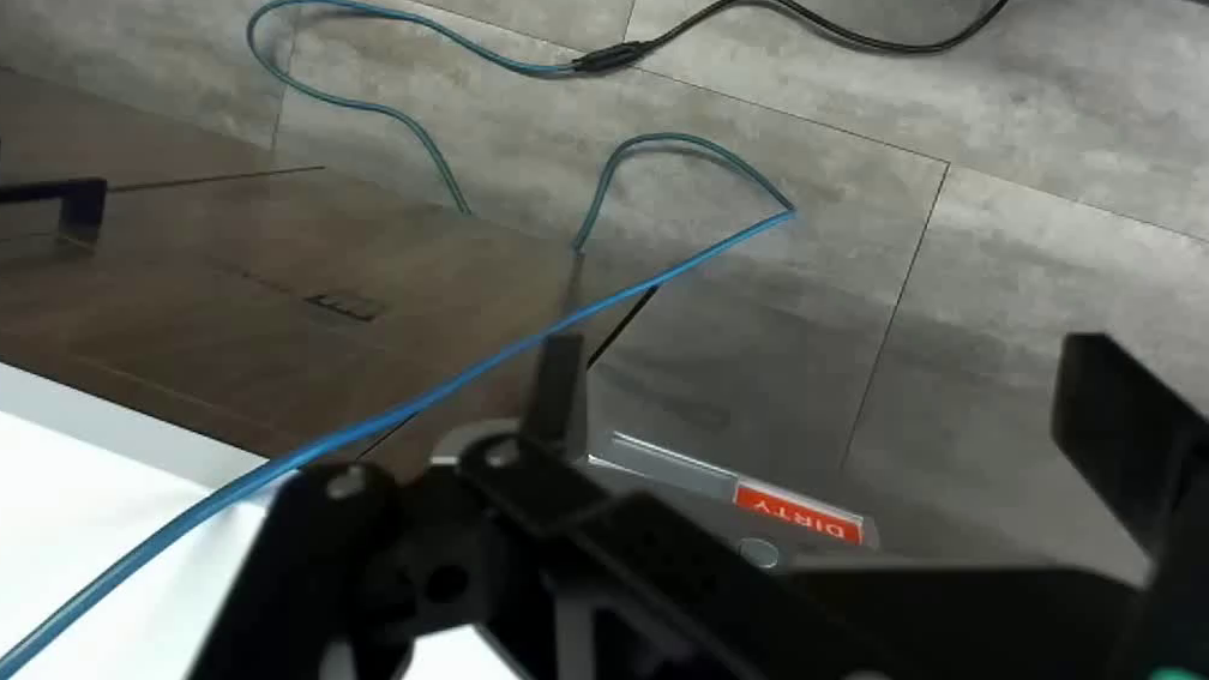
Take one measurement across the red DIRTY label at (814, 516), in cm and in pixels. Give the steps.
Physical size ≈ 7.8 cm
Edge pixels: (735, 491), (861, 532)
Apparent size = √((861 - 735)² + (532 - 491)²) = 133 px
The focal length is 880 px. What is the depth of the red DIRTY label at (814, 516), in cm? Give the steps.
Depth = focal length · physical size / apparent size = 880 · 7.8 / 133 = 51.6 cm
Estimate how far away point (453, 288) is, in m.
0.839
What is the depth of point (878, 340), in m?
1.179
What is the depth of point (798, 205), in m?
1.169
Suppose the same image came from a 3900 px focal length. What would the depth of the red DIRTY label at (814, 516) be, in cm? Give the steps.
Depth = focal length · physical size / apparent size = 3900 · 7.8 / 133 = 228.7 cm
